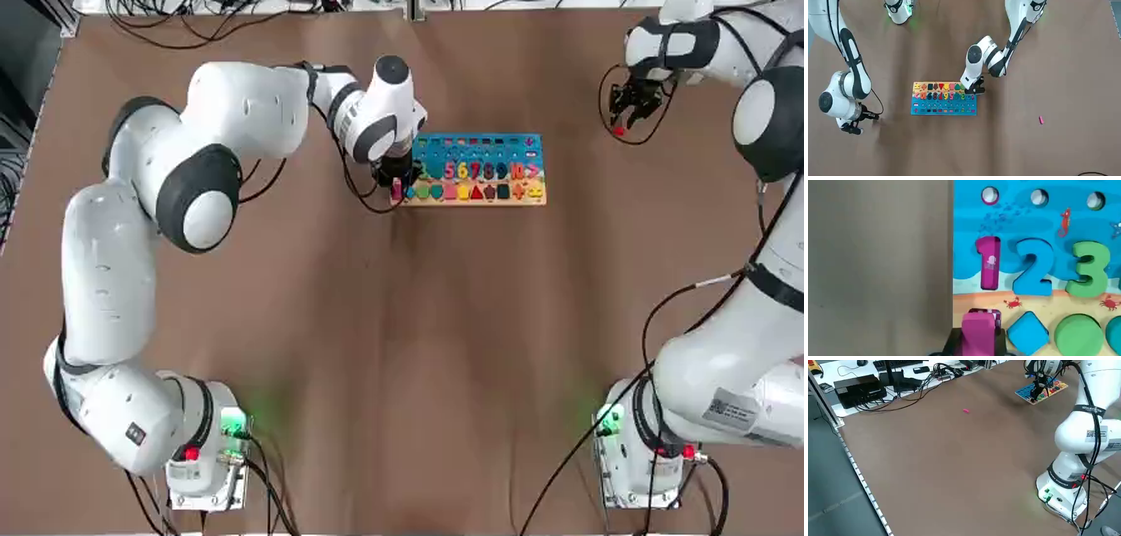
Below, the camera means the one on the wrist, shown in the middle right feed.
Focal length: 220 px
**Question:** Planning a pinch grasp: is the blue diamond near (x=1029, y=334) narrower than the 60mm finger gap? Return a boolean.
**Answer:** true

